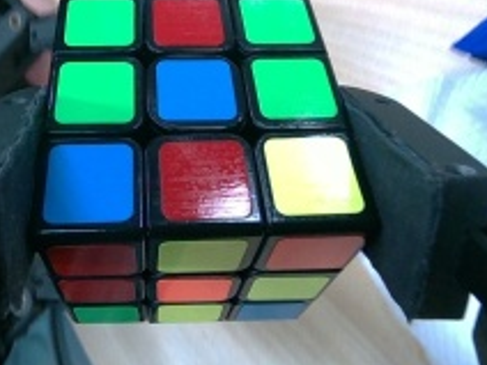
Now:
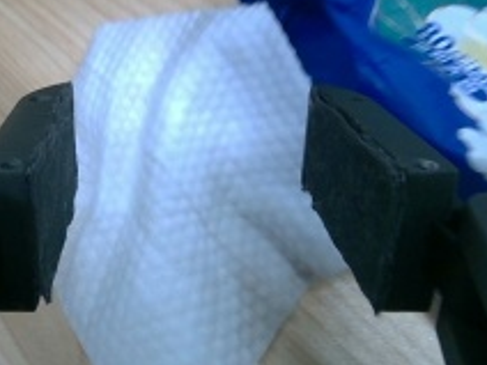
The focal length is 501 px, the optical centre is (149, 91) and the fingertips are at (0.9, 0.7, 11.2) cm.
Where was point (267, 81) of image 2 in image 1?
out of view
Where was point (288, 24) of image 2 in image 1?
out of view
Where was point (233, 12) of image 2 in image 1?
[469, 77]
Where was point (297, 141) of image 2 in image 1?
out of view
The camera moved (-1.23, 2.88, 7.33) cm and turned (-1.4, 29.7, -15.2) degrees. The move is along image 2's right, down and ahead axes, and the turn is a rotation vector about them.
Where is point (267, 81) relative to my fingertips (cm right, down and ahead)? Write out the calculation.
Match in image 1: out of view, so can't triangulate
Depth by eye ≈ 12.7 cm
Right of the camera = (x − centre x) × depth ÷ focal length = (267 − 149) × 12.7 ÷ 501 = 3.0 cm
Down from the camera = (y − centre y) × depth ÷ focal length = (81 − 91) × 12.7 ÷ 501 = -0.3 cm
Offset = (right, down, depth) − fingertips = (3.0, -0.3, 12.7) − (0.9, 0.7, 11.2) = (2.1, -1.0, 1.5) cm
Between the fingers? no
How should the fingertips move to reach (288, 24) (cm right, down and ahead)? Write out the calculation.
Match in image 1: out of view, so can't triangulate
Depth by eye ≈ 13.4 cm
Right of the camera = (x − centre x) × depth ÷ focal length = (288 − 149) × 13.4 ÷ 501 = 3.7 cm
Down from the camera = (y − centre y) × depth ÷ focal length = (24 − 91) × 13.4 ÷ 501 = -1.8 cm
Offset = (right, down, depth) − fingertips = (3.7, -1.8, 13.4) − (0.9, 0.7, 11.2) = (2.8, -2.5, 2.2) cm
Between the fingers? no
